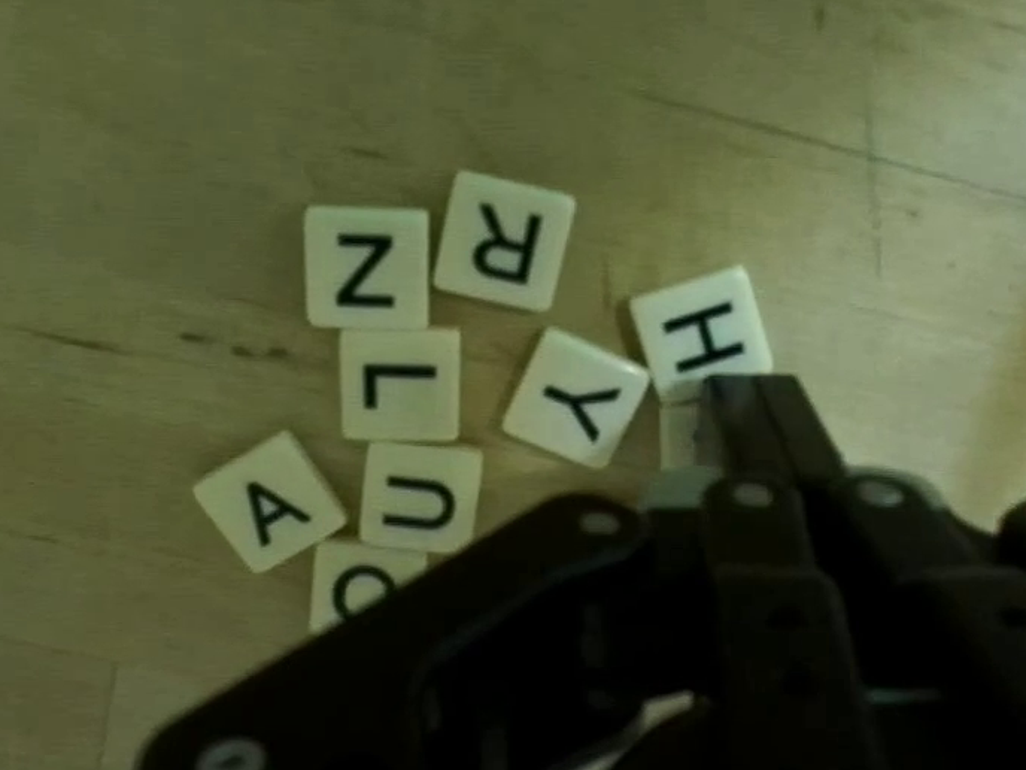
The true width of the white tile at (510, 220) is 1.9 centimeters.
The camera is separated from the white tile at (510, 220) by 16.5 centimeters.
